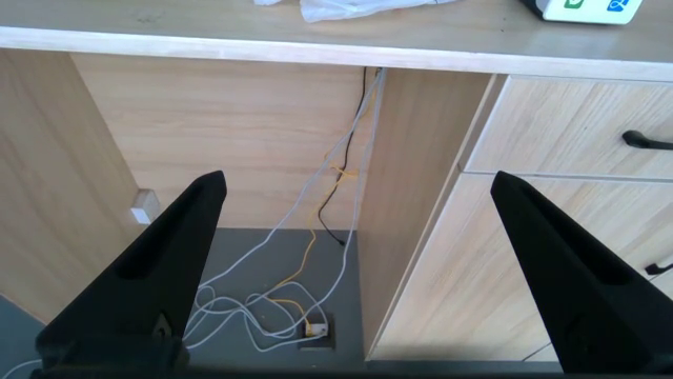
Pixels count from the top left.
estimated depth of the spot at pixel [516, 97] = 32.9 centimetres.
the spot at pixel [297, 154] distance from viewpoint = 106.9 centimetres.
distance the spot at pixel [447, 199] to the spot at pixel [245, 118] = 69.4 centimetres.
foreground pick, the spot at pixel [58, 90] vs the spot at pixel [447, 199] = The spot at pixel [447, 199].
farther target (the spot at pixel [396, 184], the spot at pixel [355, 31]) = The spot at pixel [396, 184].
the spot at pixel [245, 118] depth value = 97.3 centimetres.
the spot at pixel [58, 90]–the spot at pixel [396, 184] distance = 80.7 centimetres.
